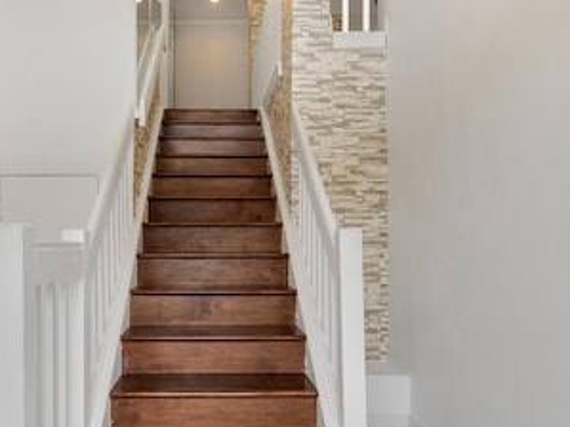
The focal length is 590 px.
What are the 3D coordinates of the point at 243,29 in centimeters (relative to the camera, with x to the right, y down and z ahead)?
(-69, -281, 912)

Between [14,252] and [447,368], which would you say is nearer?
[14,252]

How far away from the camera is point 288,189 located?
4.00 meters

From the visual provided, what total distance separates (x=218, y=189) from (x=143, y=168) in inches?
24.1

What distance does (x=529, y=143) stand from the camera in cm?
232

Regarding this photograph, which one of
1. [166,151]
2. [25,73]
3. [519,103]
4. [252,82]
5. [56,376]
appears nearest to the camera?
[56,376]

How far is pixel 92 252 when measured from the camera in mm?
2461

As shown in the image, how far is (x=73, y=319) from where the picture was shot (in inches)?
88.2

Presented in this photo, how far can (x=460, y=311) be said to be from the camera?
2.90 m

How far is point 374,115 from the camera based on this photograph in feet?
13.2

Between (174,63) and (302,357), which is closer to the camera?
(302,357)

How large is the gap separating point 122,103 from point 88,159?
0.42 metres

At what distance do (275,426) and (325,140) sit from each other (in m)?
1.92

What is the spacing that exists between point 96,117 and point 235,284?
1.39 m

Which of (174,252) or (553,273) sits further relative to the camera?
(174,252)

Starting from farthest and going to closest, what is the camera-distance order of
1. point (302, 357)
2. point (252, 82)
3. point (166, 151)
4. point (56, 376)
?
point (252, 82) → point (166, 151) → point (302, 357) → point (56, 376)

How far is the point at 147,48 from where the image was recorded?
4.40 metres

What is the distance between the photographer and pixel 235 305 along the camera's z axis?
329 cm

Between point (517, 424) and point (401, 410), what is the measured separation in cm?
128

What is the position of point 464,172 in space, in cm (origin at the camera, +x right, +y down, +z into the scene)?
(81, -19, 287)

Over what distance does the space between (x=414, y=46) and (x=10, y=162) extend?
251cm

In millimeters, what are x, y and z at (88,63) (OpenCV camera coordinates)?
(-1266, -957, 3670)

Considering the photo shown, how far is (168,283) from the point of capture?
3585mm
